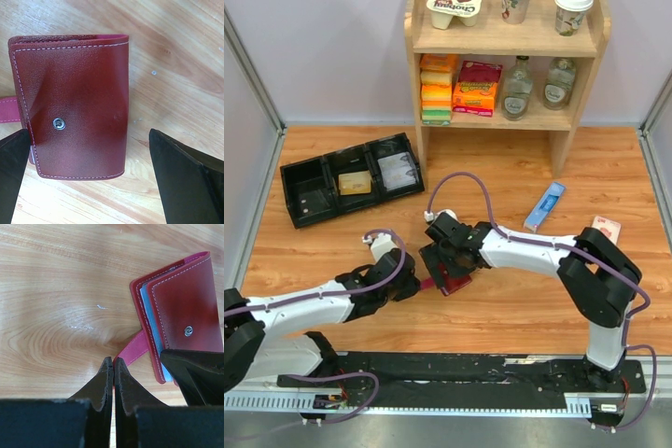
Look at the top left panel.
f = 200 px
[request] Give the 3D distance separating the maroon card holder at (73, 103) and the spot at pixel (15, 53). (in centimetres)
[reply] That's roughly 4.5 cm.
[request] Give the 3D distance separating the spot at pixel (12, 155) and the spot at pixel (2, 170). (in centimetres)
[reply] That's roughly 1.2 cm.
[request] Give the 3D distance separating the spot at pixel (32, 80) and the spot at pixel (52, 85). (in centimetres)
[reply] That's roughly 1.3 cm.
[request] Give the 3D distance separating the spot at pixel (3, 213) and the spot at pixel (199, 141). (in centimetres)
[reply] That's roughly 14.9 cm.
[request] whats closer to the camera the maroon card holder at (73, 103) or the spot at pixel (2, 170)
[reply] I'd say the spot at pixel (2, 170).
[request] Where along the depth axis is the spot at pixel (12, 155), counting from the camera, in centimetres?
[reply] Maybe 10.9 cm.
